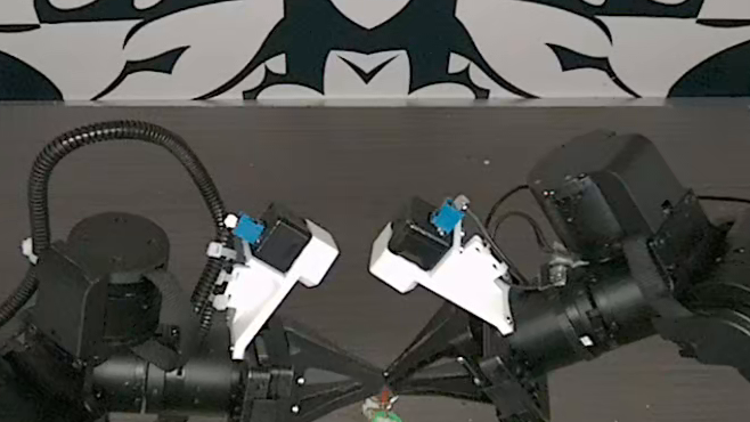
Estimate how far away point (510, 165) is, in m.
1.197
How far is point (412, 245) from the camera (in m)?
0.497
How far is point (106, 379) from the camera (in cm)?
51.3
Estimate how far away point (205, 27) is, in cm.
117.2
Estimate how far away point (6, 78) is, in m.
1.233
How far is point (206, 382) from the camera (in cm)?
52.6
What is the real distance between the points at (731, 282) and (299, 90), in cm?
89.6
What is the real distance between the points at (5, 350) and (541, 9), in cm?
88.9
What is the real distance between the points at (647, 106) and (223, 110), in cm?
61.6
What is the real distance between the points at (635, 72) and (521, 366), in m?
0.842
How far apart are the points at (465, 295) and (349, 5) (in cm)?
71.4
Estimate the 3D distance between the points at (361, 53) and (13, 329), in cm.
80.2
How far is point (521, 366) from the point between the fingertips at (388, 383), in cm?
10.1
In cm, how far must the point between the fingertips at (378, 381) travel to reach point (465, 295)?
10.5
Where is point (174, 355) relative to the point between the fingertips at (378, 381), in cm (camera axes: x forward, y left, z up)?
-5.6, 12.7, 2.8
